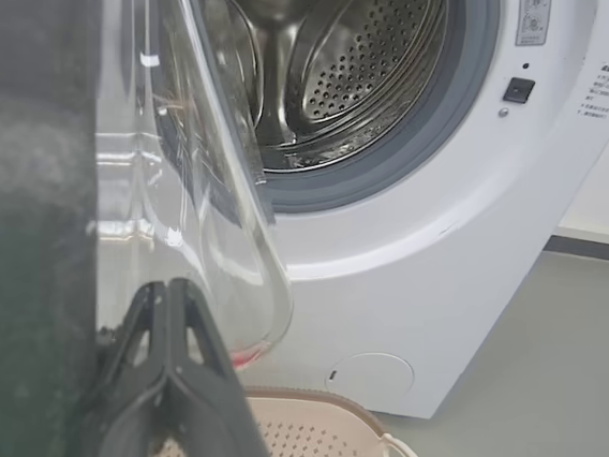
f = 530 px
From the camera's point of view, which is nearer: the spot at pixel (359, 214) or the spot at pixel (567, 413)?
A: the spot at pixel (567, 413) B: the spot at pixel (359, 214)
B
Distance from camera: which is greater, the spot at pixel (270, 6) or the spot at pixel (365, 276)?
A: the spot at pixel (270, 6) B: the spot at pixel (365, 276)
A
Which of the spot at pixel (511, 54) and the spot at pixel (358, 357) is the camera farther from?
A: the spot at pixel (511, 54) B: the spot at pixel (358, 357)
B
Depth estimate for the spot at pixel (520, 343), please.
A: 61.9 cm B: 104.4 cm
B
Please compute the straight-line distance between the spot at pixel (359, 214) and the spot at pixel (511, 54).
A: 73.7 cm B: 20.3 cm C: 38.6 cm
B
